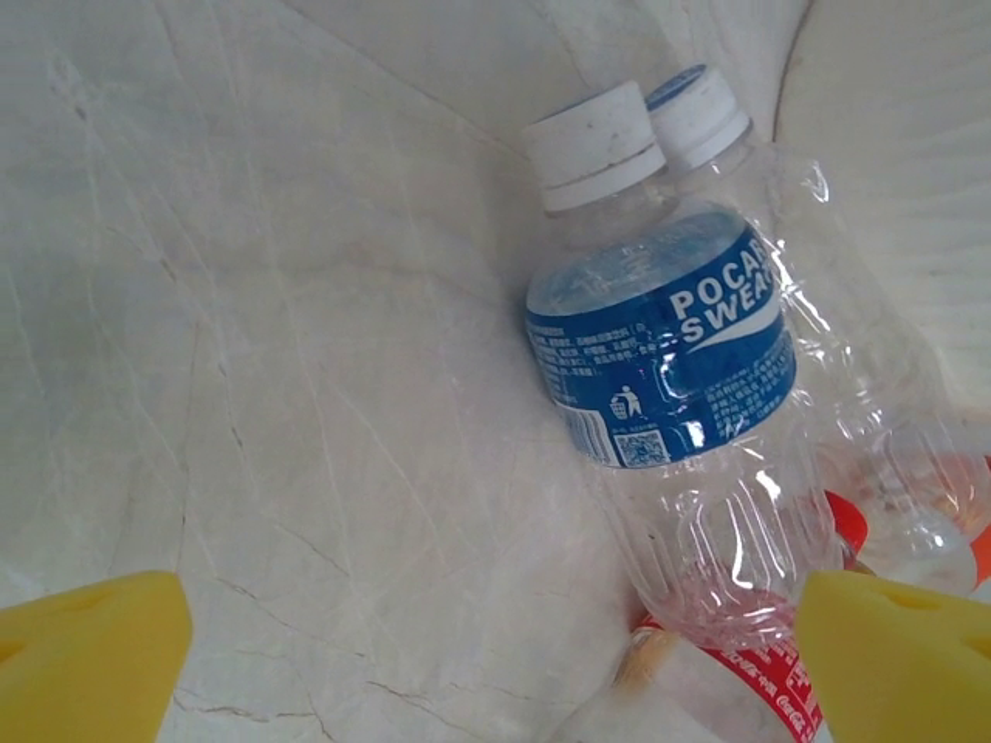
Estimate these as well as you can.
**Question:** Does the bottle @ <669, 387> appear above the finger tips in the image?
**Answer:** Yes

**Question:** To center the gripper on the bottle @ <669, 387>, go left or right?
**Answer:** right

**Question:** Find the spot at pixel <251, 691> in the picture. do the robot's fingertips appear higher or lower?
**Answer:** Higher

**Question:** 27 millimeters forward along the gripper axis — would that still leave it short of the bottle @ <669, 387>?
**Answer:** Yes

